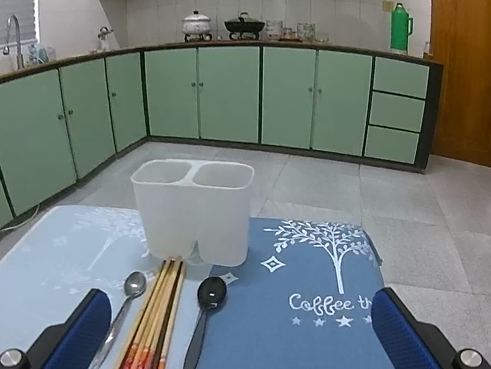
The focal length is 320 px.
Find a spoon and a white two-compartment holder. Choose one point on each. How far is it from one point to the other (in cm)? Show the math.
Spoon: at (213, 287), depth ≈ 37.0 cm
White two-compartment holder: at (187, 201), depth ≈ 36.5 cm
Difference in the image plane ≈ 10.7 cm
Depth difference = 37.0 - 36.5 = 0.5 cm
Total distance = sqrt(difference in the image plane^2 + depth difference^2) = sqrt(10.7^2 + 0.5^2) = 10.7 cm
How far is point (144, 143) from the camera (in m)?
2.44
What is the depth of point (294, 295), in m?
0.37
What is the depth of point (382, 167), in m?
2.00
